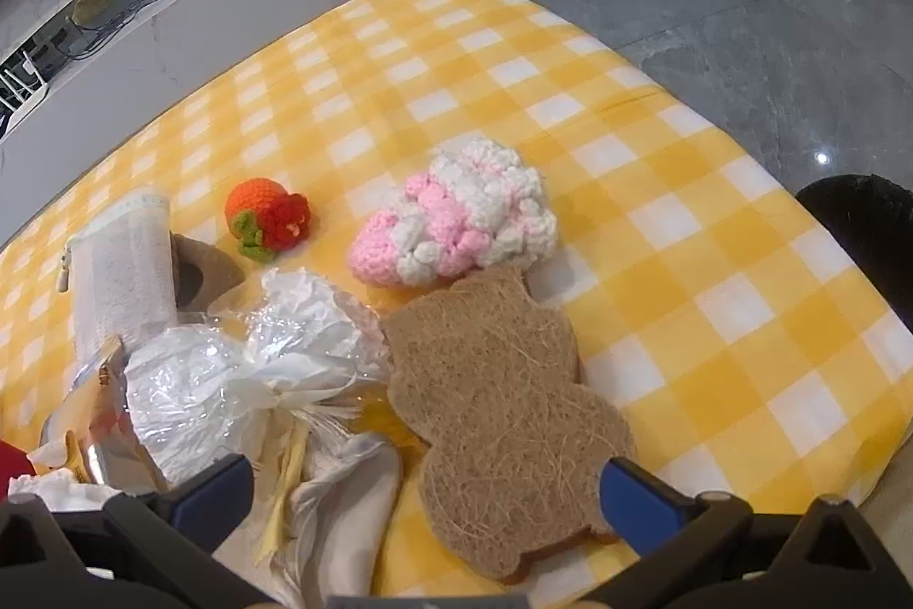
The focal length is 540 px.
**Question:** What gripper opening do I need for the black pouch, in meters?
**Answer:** no black pouch visible

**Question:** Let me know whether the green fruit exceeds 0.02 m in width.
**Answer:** not in frame

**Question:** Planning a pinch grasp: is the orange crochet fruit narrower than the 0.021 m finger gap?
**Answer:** no

